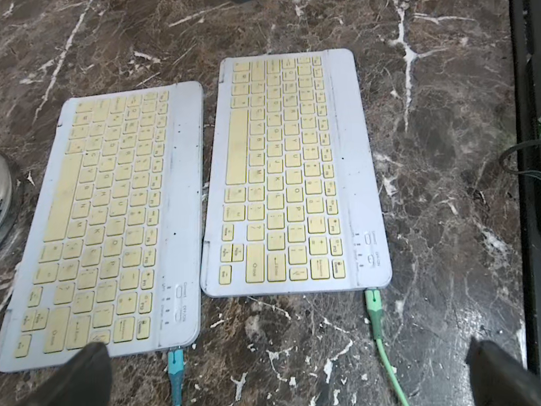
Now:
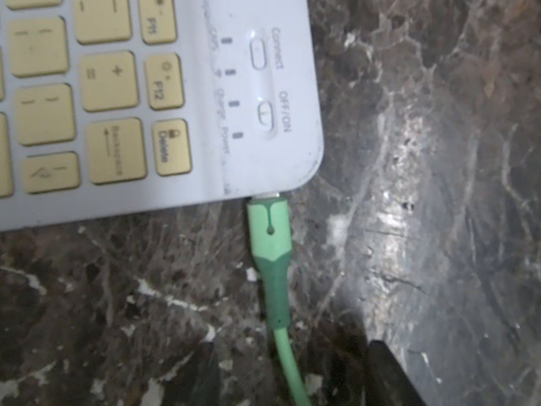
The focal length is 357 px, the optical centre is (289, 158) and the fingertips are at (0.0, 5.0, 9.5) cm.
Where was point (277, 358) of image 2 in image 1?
[378, 356]
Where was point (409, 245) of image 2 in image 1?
[428, 315]
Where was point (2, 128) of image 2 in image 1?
[284, 258]
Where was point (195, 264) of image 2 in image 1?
[344, 314]
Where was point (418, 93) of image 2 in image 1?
[427, 256]
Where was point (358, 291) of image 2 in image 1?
[409, 332]
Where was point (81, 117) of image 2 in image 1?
[309, 256]
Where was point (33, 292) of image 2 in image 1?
[286, 318]
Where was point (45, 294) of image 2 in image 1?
[290, 320]
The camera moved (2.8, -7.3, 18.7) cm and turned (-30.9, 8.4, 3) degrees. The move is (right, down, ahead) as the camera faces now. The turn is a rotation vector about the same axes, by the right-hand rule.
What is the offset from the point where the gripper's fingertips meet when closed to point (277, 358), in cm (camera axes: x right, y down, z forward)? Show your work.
Match in image 1: (378, 356)
Lens distortion: small
Without the rotation = (378, 356) rotated by (30.9, -8.4, -3) degrees = (320, 141)
Shift in y = 141 − 358 = -217 px
Pixels from centre = 141 − 158 = -17 px
Depth = (focal length × move down − pixels from centre × move ahead) / shift = (357 × (-7.3) − (-17) × 18.7) / (-217) = (-2606.1 − (-317.9)) / (-217) = -2288.2 / (-217) = 10.5 cm
Right of the camera ≈ -0.3 cm
Down from the camera ≈ 5.5 cm
From the fingertips = (right, down, depth) − fingertips = (-0.3, 5.5, 10.5) − (0.0, 5.0, 9.5) = (-0.3, 0.5, 1.0) cm
Would closing now pinch that exact spot? maybe
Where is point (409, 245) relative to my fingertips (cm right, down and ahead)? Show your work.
Match in image 1: (428, 315)
Lens distortion: small, but non-square pixels can throw off triangulation
Depth by eye ≈ 10.4 cm
Right of the camera = (x − centre x) × depth / focal length = (409 − 289) × 10.4 / 357 = 3.5 cm
Down from the camera = (y − centre y) × depth / focal length = (245 − 158) × 10.4 / 357 = 2.5 cm
From the fingertips = (right, down, depth) − fingertips = (3.5, 2.5, 10.4) − (0.0, 5.0, 9.5) = (3.5, -2.5, 0.9) cm
Would closing now pinch that exact spot? no
